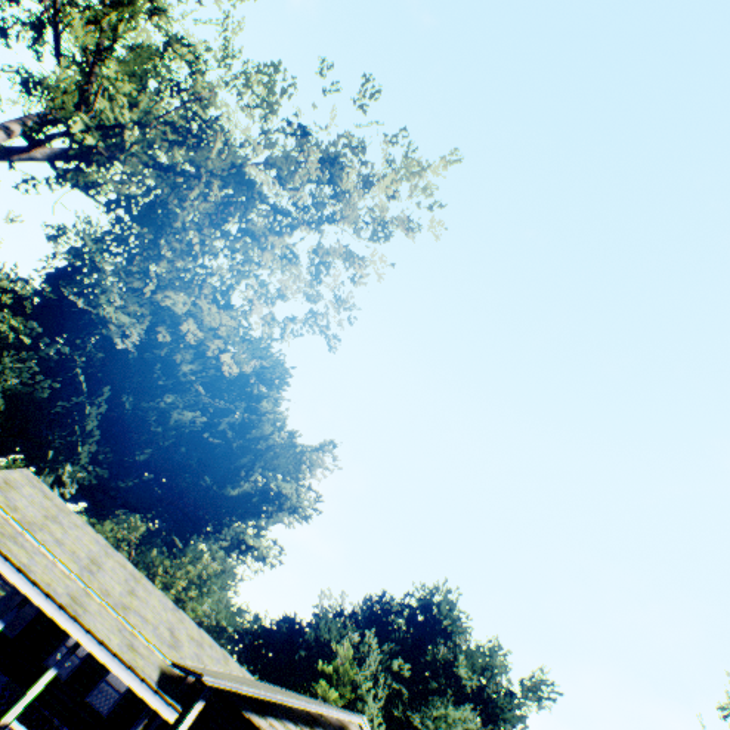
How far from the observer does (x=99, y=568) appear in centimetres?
1914

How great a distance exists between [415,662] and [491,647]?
1202 centimetres

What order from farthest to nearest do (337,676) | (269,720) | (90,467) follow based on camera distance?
(90,467) > (337,676) > (269,720)

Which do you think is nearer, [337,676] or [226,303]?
[337,676]

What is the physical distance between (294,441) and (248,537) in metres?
10.9

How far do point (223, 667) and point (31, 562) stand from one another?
1142cm

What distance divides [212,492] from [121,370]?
15551 millimetres

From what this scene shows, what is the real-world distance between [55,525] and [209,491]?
30.9 meters

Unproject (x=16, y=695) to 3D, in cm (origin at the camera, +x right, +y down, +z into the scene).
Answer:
(-1202, 1142, 1559)

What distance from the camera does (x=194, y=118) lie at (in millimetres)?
15889

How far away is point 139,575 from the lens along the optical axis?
22744 mm

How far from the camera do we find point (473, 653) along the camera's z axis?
52937mm

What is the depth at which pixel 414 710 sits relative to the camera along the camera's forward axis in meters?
44.7

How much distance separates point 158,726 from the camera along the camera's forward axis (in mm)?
16422

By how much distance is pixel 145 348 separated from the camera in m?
46.6

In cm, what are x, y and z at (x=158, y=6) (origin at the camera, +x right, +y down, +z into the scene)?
(-676, -1162, 1564)

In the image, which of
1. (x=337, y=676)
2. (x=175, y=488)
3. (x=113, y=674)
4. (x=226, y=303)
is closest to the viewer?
(x=113, y=674)

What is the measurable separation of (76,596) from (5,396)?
2943 cm

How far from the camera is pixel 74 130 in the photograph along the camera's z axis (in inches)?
389

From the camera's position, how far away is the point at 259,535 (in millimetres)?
48835

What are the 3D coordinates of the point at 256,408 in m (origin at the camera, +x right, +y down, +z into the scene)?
(-11.52, 4.73, 49.22)

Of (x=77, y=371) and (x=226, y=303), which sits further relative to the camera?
(x=226, y=303)

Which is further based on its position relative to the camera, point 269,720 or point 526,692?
point 526,692
